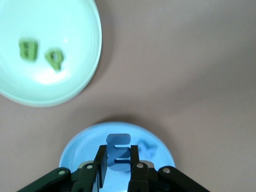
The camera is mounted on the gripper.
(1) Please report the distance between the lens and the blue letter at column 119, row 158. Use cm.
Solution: 14.8 cm
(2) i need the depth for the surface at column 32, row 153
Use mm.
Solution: 294 mm
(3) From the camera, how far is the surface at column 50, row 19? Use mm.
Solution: 230 mm
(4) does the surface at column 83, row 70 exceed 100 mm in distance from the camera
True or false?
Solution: true
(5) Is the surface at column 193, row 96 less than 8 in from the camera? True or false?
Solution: false
